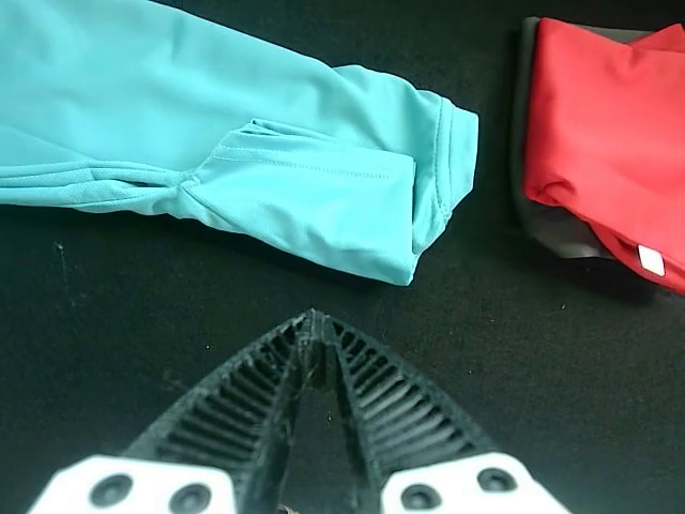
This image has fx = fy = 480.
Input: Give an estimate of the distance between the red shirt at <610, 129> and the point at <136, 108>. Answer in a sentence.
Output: My estimate is 269mm.
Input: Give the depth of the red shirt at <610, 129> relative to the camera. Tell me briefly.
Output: 271mm or so.
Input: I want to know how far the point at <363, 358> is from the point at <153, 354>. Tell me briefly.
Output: approx 208mm
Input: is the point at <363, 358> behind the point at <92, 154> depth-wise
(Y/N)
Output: N.
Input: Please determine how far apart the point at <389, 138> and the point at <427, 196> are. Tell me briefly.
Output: Straight line: 43mm.
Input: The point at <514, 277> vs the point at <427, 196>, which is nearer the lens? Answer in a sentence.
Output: The point at <427, 196> is closer to the camera.
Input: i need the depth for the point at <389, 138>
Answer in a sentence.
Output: The depth is 287mm.
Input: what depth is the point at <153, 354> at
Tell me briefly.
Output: 283mm or so.
